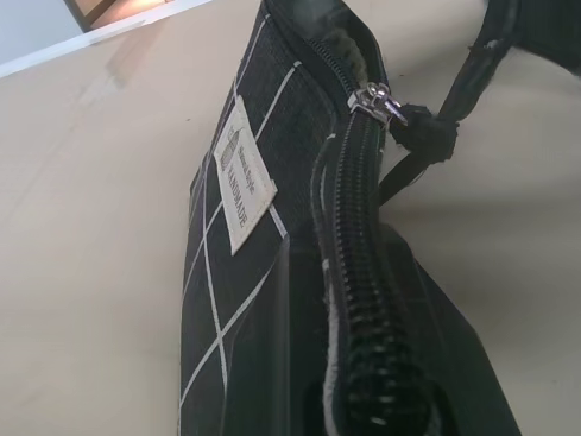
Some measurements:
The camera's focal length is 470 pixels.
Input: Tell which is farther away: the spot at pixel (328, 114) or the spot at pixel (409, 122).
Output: I think the spot at pixel (328, 114).
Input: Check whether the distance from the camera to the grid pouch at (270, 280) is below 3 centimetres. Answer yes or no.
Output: no
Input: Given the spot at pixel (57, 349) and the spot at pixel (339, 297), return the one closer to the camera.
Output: Should be the spot at pixel (339, 297).
